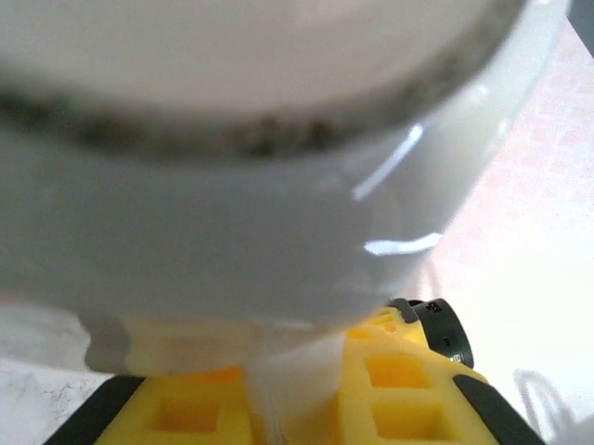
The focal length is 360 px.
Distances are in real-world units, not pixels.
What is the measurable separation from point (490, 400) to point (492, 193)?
0.688 meters

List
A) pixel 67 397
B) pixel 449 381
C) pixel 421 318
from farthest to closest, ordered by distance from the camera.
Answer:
pixel 67 397 → pixel 421 318 → pixel 449 381

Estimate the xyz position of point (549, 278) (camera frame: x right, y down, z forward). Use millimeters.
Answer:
(452, 103, 640)

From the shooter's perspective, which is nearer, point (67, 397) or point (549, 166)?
point (67, 397)

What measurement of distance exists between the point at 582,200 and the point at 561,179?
51 millimetres

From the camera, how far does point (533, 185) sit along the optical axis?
64.7cm

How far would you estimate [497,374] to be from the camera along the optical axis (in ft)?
2.101

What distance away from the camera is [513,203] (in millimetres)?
650

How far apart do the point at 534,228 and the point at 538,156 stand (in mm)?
130

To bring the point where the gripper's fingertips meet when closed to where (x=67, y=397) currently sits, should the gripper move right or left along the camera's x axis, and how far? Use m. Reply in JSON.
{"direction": "left", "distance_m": 0.281}

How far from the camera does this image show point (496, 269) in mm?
651

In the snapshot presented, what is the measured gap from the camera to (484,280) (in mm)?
652

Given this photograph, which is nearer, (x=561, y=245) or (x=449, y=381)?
(x=449, y=381)

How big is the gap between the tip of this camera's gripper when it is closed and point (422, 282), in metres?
0.598

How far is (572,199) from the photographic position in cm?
63.8

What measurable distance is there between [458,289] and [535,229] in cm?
17.5

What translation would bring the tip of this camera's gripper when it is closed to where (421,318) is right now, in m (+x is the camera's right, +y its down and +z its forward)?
(0.090, 0.041, 0.167)

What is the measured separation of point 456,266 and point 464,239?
5.2 centimetres

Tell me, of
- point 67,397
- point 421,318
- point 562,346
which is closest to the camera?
point 421,318

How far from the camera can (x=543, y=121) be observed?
64.7cm

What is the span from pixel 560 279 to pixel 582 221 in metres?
0.110

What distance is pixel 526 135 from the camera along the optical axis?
650 millimetres

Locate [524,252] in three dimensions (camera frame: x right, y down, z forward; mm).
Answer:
(411, 57, 646)

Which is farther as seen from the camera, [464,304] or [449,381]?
[464,304]

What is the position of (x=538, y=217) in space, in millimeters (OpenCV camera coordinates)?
(435, -6, 645)

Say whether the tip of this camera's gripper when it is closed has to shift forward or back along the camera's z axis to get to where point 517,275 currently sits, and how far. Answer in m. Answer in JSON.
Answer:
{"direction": "forward", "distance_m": 0.552}

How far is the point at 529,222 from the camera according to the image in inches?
25.45
